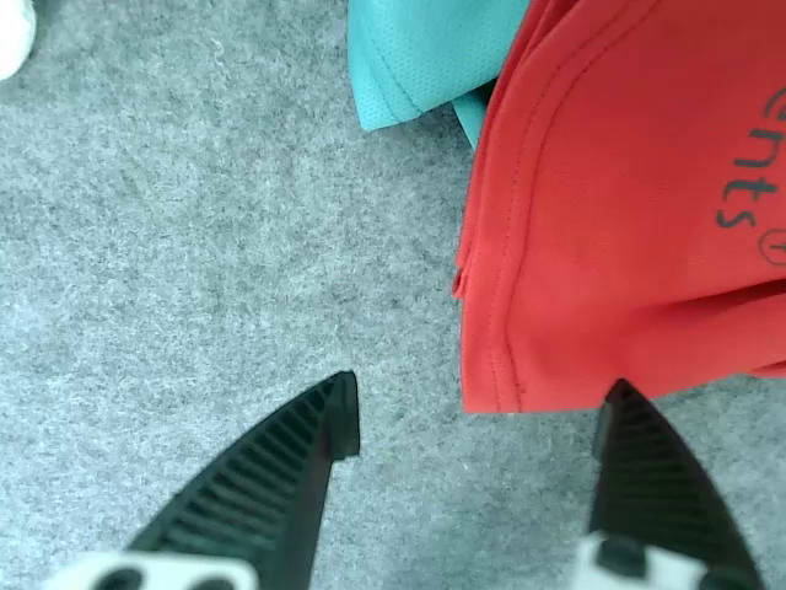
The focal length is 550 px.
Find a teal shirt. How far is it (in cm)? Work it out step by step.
Position in the image: (418, 63)
Edges: (349, 74), (498, 74)
Size in the image = 498 - 349 = 149 px
Real size ≈ 3.9 cm
Distance = focal length × real size / size in the image = 550 × 3.9 / 149 = 14.4 cm
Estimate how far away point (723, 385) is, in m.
0.213
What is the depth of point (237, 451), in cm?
10.0
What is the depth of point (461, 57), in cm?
13.3
